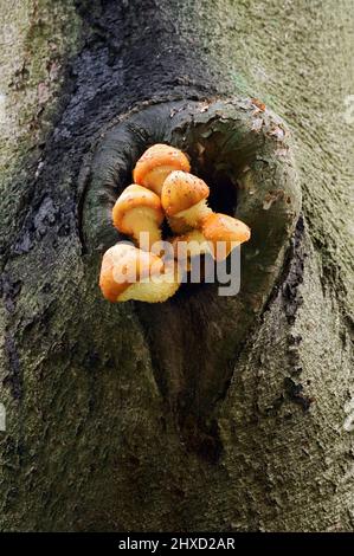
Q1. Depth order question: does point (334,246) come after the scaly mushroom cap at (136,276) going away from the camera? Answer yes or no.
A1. Yes

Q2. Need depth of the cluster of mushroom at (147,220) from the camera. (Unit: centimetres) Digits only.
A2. 87.6

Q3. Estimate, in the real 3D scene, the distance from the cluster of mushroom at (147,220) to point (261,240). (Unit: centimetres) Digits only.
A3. 9.0

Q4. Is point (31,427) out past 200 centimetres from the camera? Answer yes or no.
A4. No

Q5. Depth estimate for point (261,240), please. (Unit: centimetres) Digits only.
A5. 88.8

